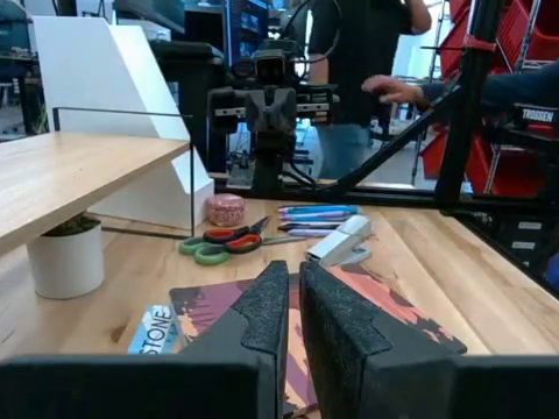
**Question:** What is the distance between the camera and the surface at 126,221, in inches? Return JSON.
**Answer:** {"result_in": 23.7}

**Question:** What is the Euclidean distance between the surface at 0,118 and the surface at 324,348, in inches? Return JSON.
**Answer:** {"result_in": 186.6}

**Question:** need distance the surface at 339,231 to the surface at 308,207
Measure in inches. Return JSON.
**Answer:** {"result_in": 7.6}

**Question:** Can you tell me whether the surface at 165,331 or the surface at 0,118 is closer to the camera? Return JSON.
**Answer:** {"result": "surface at 165,331"}

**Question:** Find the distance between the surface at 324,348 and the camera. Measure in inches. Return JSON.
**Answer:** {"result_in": 3.1}

